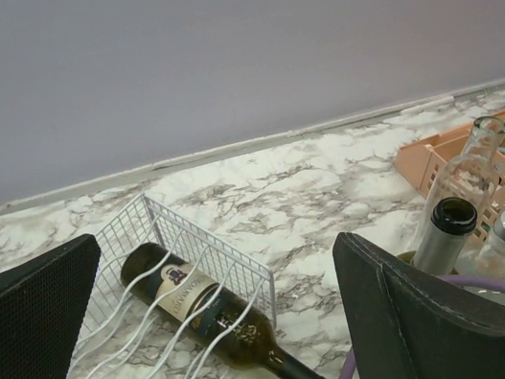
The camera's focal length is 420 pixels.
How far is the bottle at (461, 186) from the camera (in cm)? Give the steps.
Real size ≈ 6.2 cm
Opposite edges: (436, 174), (490, 200)
Size in pixels = √((490 − 436)² + (200 − 174)²) = 60 px
Distance from the camera = focal length × real size / size in pixels = 420 × 6.2 / 60 = 43.4 cm
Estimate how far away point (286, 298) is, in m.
0.572
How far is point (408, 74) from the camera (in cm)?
80.6
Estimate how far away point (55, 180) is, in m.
0.759
